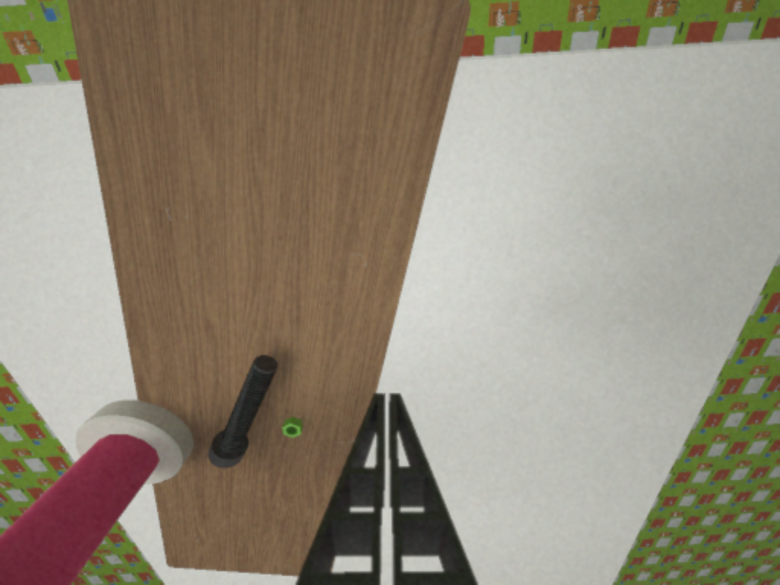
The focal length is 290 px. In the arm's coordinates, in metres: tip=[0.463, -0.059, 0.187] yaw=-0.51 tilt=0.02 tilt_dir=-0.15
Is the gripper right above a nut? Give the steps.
Nut: at (293, 428)
Going straight down, the gripper lands at: (383, 273)
Gap right in the picture: about -0.087 m
Gap up in the picture: about -0.158 m
Picture right, in the arm's axes = (cos(yaw), sin(yaw)) = (cos(-0.51), sin(-0.51)) = (0.873, -0.488)
Picture up, in the arm's axes = (-sin(yaw), cos(yaw)) = (0.488, 0.873)
Move = gap right * picture right + gap up * picture up = -0.087 * (0.873, -0.488) + (-0.158) * (0.488, 0.873) = (-0.153, -0.095) m
New position = tip + move = (0.463, -0.059) + (-0.153, -0.095) = (0.310, -0.154) m
Distance to move = sqrt((-0.153)^2 + (-0.095)^2) = 0.180 m
Lined up (within 0.02 m)? 0.180 >= 0.02, so no
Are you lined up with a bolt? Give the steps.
Bolt: at (242, 415)
Going straight down, the gripper lands at: (383, 273)
Gap right in the picture: about -0.116 m
Gap up in the picture: about -0.116 m
Picture right, in the arm's axes = (cos(yaw), sin(yaw)) = (cos(-0.51), sin(-0.51)) = (0.873, -0.488)
Picture up, in the arm's axes = (-sin(yaw), cos(yaw)) = (0.488, 0.873)
Move = gap right * picture right + gap up * picture up = -0.116 * (0.873, -0.488) + (-0.116) * (0.488, 0.873) = (-0.158, -0.045) m
New position = tip + move = (0.463, -0.059) + (-0.158, -0.045) = (0.305, -0.104) m
Distance to move = sqrt((-0.158)^2 + (-0.045)^2) = 0.164 m
Lined up (within 0.02 m)? 0.164 >= 0.02, so no
